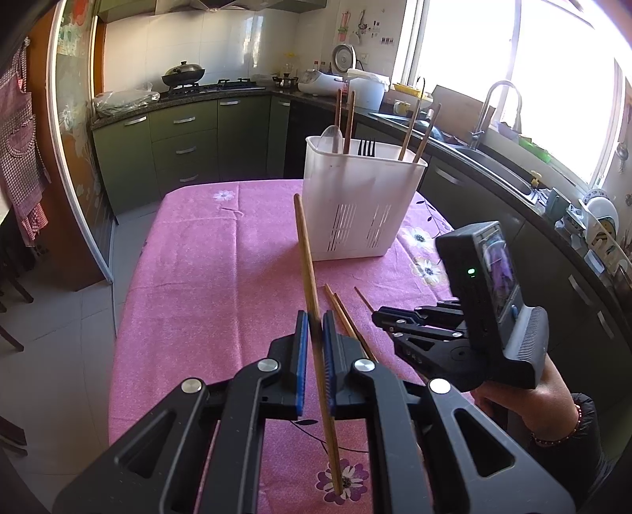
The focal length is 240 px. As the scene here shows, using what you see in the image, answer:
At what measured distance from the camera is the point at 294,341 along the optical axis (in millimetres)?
96

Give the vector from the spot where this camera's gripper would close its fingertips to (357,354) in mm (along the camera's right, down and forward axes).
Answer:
(17, 2, -43)

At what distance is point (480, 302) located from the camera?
0.389 ft

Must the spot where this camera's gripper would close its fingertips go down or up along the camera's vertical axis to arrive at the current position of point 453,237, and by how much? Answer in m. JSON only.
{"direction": "up", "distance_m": 0.048}

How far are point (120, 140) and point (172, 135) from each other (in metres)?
0.36

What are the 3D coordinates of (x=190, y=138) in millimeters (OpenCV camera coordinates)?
(-827, -803, 1332)

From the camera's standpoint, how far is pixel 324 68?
148.0cm

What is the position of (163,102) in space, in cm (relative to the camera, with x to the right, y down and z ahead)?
(-92.4, -95.7, 104.8)

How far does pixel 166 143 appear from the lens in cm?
125.0

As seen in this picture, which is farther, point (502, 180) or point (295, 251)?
point (502, 180)

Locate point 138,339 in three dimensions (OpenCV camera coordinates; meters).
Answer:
(-0.197, 0.090, 0.211)

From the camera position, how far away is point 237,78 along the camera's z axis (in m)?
1.60

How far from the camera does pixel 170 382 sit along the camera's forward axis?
188 mm

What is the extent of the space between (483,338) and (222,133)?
1779 mm

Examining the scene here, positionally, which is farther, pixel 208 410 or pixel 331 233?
pixel 331 233

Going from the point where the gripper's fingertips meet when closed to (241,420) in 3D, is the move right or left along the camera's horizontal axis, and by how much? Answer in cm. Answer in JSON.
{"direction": "left", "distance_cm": 2.0}

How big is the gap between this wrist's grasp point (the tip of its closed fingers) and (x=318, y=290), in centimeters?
17.3

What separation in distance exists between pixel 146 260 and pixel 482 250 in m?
0.38

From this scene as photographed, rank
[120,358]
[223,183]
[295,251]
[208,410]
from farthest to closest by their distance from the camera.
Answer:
[223,183], [295,251], [120,358], [208,410]

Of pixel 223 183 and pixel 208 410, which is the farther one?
pixel 223 183

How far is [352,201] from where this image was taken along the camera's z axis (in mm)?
273

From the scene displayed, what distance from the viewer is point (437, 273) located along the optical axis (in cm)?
35.3

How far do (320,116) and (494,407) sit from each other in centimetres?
134.7

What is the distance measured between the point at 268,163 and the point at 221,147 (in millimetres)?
426

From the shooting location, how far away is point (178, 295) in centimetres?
26.5

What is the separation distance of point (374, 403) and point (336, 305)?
0.735ft

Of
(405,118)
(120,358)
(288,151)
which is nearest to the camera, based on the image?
(120,358)
